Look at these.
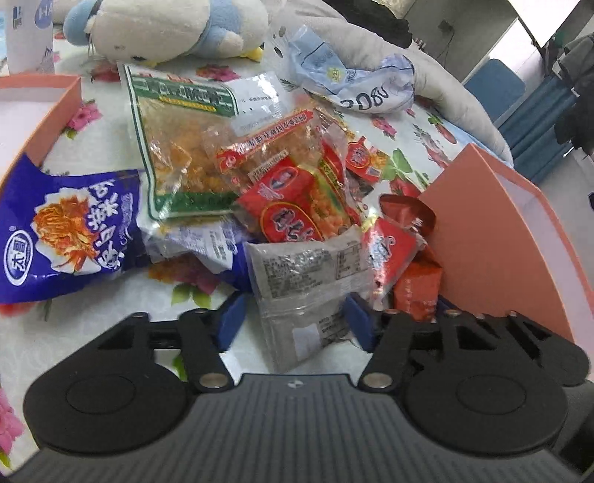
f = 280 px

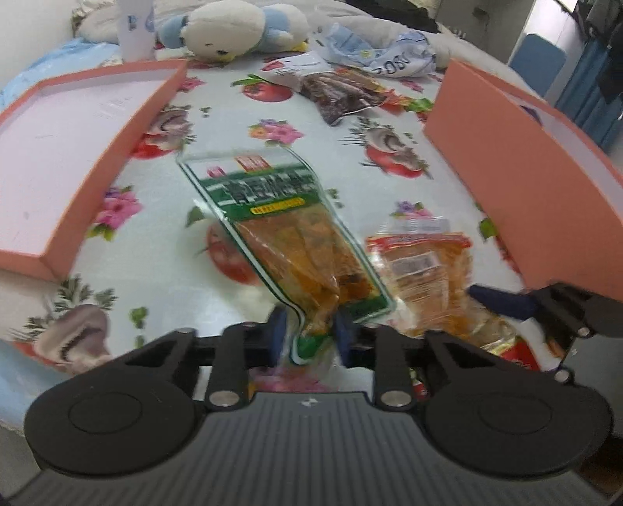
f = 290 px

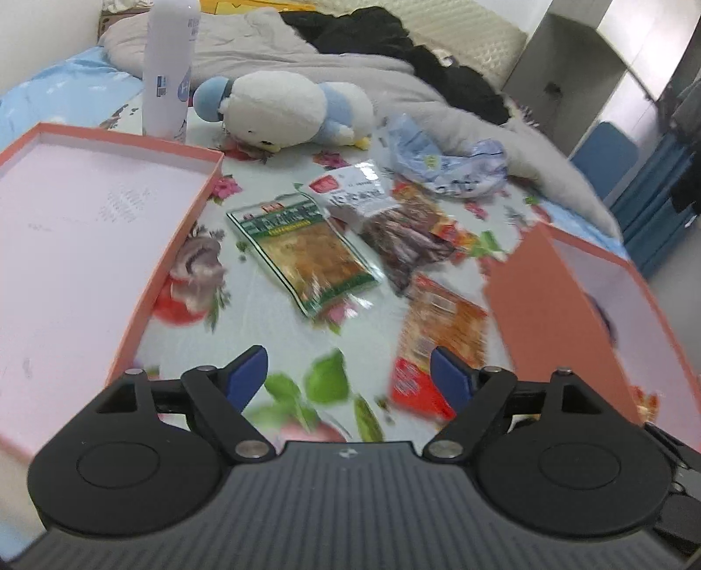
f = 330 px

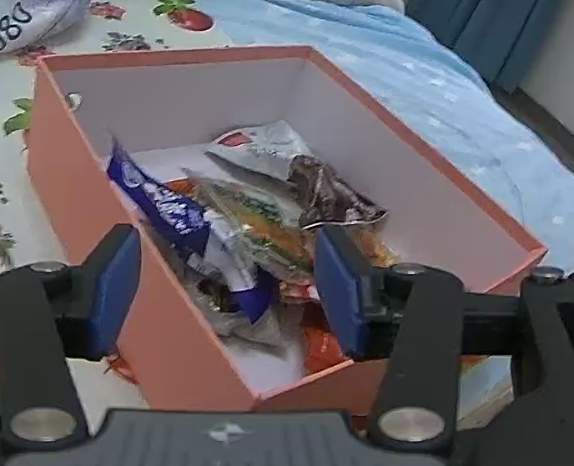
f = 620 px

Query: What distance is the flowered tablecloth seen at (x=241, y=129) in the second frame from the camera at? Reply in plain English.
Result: Depth: 0.284 m.
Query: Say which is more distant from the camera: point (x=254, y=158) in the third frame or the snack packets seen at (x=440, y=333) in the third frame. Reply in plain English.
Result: Probably point (x=254, y=158) in the third frame.
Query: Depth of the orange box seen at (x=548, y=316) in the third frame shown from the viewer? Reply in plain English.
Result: Roughly 0.291 m from the viewpoint.
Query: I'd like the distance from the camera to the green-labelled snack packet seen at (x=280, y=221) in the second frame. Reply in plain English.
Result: Around 0.159 m.
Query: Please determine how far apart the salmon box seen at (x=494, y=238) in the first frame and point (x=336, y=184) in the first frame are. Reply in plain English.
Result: Estimated: 0.139 m.
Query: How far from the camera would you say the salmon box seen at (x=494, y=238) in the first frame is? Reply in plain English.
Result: Estimated at 0.184 m.
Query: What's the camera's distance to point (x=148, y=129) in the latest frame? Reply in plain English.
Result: Point (x=148, y=129) in the latest frame sits about 0.598 m away.
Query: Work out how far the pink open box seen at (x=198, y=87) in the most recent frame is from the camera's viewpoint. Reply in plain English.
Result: I'd say 0.602 m.
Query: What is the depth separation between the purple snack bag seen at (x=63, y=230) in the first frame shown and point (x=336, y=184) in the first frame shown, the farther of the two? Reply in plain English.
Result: About 0.086 m.
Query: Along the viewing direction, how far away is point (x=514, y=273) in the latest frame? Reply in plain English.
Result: I'd say 0.454 m.
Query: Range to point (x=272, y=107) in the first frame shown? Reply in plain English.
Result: Its depth is about 0.253 m.
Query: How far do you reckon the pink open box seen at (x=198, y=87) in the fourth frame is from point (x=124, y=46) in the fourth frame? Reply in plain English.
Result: Estimated: 0.210 m.
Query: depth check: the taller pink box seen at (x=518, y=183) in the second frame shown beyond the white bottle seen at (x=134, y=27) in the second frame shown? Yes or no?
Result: no
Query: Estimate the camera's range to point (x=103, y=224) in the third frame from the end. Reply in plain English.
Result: The camera is 0.182 m from point (x=103, y=224) in the third frame from the end.
